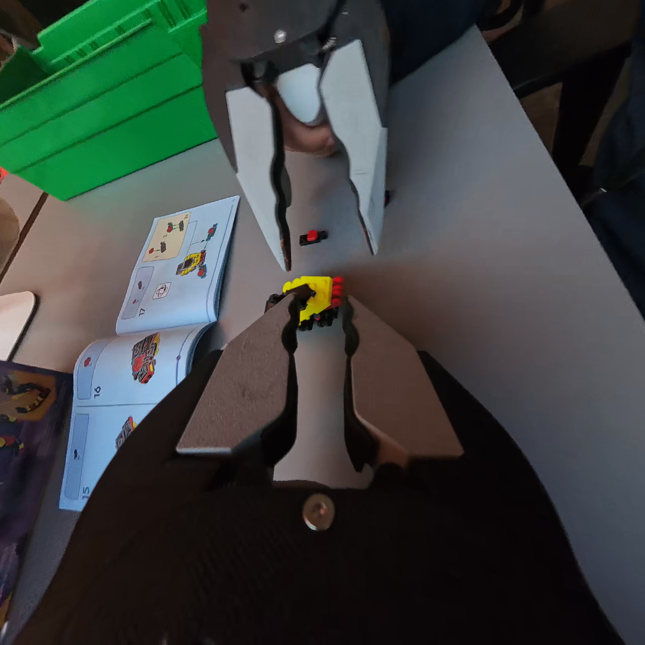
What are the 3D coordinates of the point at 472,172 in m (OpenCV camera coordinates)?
(0.107, -0.107, 0.193)

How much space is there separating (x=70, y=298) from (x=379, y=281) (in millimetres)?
315

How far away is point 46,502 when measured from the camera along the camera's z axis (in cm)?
19.1

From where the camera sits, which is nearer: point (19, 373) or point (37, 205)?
point (19, 373)

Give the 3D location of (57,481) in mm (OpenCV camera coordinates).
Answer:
(-191, 115, 195)

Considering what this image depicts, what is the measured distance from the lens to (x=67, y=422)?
214 mm

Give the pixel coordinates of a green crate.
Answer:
(104, 104)

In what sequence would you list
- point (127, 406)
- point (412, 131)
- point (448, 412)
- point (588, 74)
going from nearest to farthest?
point (448, 412)
point (127, 406)
point (412, 131)
point (588, 74)

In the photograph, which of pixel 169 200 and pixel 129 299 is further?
pixel 169 200

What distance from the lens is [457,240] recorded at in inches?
6.94

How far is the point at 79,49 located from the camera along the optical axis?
0.375 m

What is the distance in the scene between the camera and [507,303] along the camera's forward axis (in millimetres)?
152

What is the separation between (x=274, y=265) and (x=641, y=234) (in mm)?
247

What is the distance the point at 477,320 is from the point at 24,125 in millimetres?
468

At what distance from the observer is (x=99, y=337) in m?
0.243

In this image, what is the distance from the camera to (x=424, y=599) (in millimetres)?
40

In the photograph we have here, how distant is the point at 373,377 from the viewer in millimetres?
84

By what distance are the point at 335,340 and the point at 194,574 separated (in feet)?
0.453
